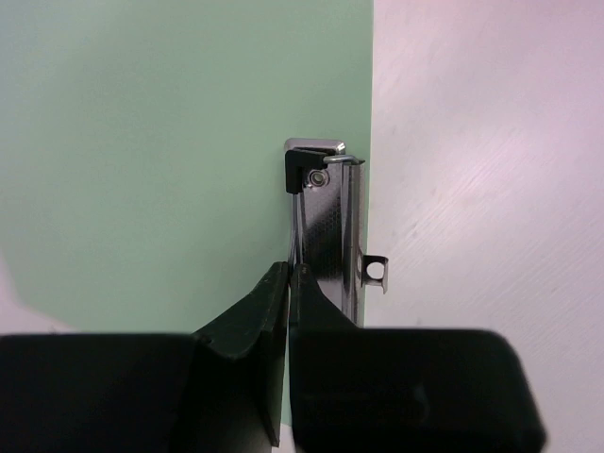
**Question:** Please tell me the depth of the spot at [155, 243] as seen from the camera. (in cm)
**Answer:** 32.0 cm

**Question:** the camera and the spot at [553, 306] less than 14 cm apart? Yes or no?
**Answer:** No

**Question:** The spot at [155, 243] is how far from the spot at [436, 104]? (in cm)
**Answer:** 27.0 cm

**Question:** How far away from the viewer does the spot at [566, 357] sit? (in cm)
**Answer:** 34.5 cm

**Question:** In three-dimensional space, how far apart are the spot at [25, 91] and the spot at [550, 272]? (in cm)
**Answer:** 48.2 cm

